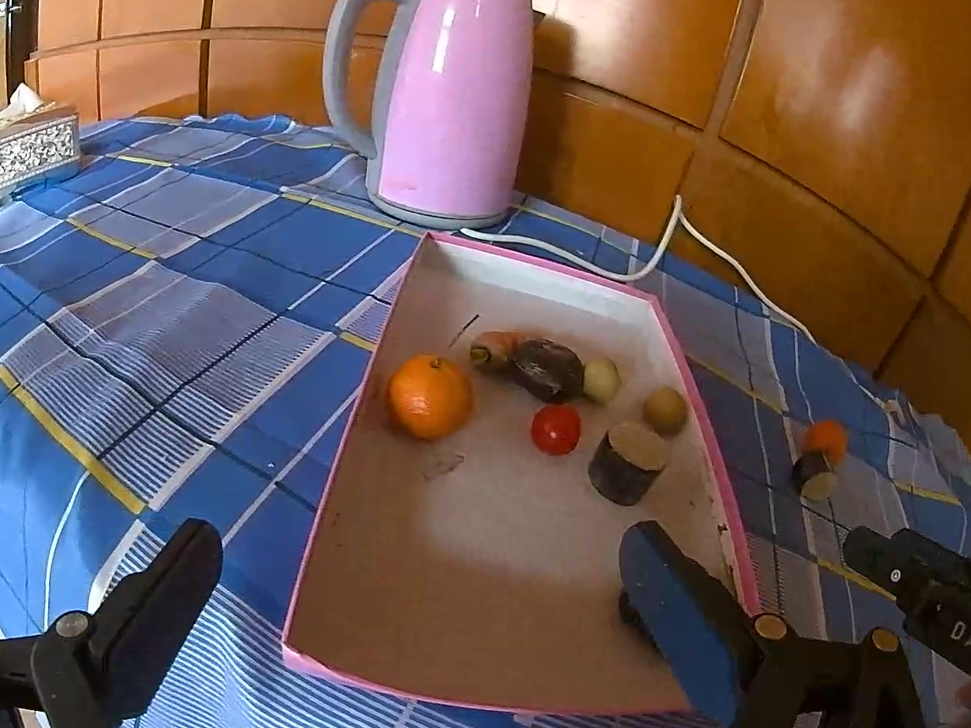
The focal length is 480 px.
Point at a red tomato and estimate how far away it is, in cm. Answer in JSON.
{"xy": [555, 427], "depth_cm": 21.7}
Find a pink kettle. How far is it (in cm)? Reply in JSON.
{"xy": [443, 143], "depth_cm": 36.0}
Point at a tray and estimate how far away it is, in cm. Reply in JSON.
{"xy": [460, 571], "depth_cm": 17.6}
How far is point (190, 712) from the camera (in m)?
0.13
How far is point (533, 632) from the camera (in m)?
0.16
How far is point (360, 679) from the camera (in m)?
0.12
